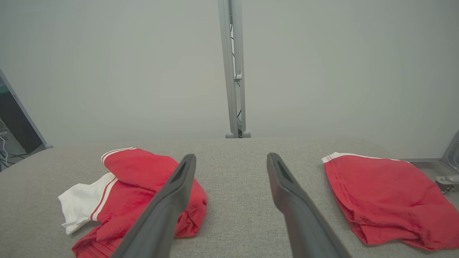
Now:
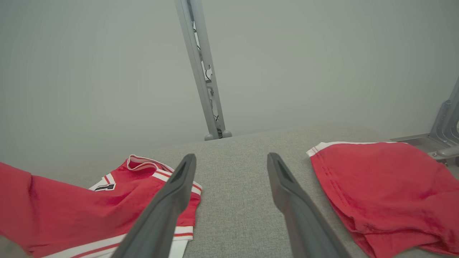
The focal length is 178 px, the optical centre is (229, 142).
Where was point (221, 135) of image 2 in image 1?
[240, 135]
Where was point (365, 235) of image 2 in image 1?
[361, 225]
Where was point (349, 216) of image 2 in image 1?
[350, 210]
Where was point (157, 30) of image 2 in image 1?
[199, 34]
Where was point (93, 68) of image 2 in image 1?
[138, 61]
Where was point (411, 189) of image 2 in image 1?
[404, 198]
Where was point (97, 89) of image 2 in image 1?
[138, 80]
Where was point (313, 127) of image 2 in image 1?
[329, 139]
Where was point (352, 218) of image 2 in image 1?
[352, 211]
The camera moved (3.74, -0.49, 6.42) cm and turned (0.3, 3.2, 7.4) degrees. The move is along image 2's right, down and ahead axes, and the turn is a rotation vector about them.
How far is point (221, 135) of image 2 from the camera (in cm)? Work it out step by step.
In image 1: (240, 135)
Lens distortion: small
With the camera's turn undone = (240, 135) rotated by (-0.3, -3.2, -7.4) degrees = (229, 135)
Parallax in x = 229 - 221 = 8 px, too small to triangulate
Depth ≈ 76.1 cm
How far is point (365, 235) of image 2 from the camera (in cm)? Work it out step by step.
In image 1: (361, 225)
Lens distortion: too large to triangulate
Depth ≈ 17.1 cm
